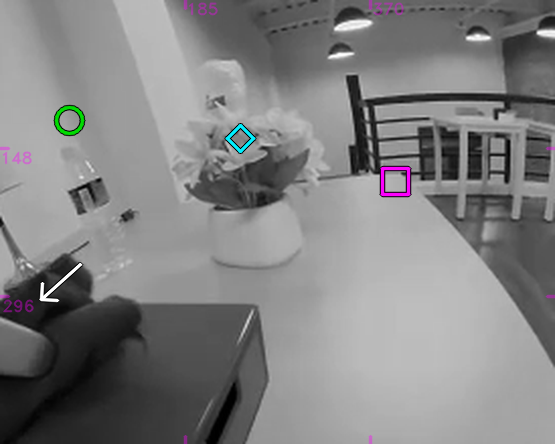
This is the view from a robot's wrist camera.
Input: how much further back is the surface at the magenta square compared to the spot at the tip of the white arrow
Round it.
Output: roughly 0.63 m
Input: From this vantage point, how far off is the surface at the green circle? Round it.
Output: roughly 1.02 m
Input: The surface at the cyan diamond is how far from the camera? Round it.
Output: roughly 0.38 m
